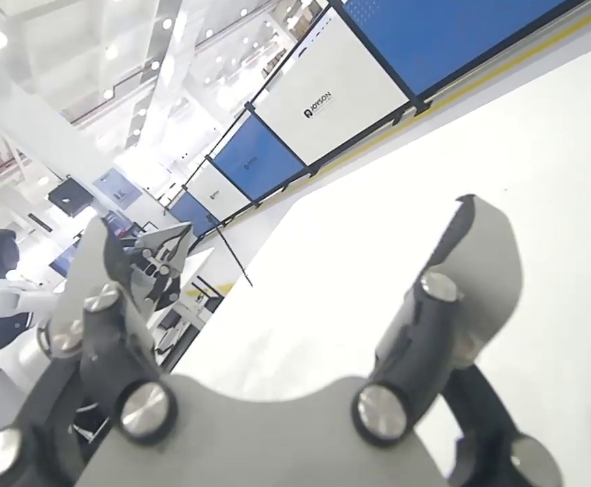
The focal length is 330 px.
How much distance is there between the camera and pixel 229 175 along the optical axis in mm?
3711

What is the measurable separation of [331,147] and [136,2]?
5.703 m

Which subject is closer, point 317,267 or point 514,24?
point 317,267

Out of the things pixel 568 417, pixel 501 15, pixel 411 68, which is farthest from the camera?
pixel 411 68

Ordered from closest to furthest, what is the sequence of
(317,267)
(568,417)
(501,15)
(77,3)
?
(568,417)
(317,267)
(501,15)
(77,3)

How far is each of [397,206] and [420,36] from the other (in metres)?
2.173

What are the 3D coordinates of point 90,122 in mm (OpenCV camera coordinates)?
(-4323, -2582, 5849)

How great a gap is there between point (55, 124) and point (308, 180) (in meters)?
4.199

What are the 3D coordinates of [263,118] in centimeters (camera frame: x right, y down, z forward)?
(-30.8, -125.4, 289.3)

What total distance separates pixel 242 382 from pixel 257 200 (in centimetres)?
349.4

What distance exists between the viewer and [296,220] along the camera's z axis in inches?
28.16

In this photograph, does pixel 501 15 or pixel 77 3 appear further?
pixel 77 3

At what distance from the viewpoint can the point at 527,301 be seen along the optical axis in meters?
0.234

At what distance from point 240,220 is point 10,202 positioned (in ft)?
16.019

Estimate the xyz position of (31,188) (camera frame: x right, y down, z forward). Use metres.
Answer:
(-5.165, -1.097, 5.497)

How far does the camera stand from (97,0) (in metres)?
4.601

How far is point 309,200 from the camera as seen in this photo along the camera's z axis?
76.1 centimetres

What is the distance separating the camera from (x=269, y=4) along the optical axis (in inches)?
246.96

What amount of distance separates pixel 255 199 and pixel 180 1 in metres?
5.660

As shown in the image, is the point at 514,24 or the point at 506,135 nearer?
the point at 506,135

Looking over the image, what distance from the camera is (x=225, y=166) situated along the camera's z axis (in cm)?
360.9

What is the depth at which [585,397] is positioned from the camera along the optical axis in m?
0.182

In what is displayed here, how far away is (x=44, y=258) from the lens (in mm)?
5034
